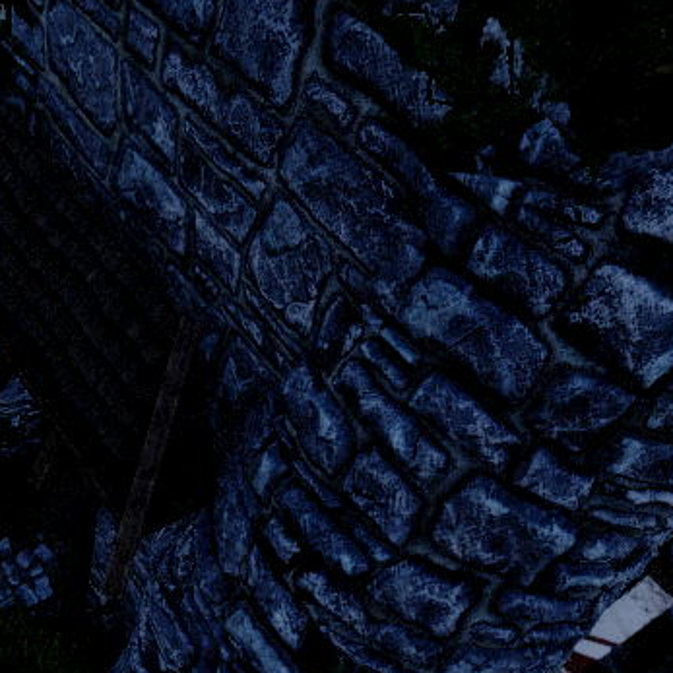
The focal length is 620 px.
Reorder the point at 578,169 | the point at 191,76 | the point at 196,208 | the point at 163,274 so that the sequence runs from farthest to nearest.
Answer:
1. the point at 163,274
2. the point at 196,208
3. the point at 191,76
4. the point at 578,169

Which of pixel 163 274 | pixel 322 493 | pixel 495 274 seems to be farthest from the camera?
pixel 163 274

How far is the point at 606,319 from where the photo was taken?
2719 millimetres

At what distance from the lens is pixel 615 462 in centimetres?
294

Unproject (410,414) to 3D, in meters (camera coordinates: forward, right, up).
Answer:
(3.61, 0.44, -0.46)

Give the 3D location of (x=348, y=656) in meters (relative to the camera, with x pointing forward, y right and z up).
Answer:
(4.29, 0.09, -2.28)

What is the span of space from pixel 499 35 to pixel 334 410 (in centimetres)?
230

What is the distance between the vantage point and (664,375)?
8.75 feet

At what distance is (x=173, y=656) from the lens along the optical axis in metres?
5.67

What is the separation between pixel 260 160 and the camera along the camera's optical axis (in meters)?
4.24

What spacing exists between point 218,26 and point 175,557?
439cm

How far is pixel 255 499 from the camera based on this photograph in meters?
4.74

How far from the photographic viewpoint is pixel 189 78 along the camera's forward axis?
458cm

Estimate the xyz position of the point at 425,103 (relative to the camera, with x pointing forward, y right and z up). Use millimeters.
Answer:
(3199, 464, 1177)

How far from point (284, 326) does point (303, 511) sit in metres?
1.30

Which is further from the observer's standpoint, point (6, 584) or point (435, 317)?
point (6, 584)

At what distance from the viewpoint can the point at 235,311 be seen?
4.91 m

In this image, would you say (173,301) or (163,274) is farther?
(163,274)

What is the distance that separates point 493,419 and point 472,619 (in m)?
1.47

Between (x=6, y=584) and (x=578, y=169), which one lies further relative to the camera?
(x=6, y=584)

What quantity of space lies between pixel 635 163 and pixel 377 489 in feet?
7.53

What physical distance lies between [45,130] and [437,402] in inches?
204

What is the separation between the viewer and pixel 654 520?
3251 mm
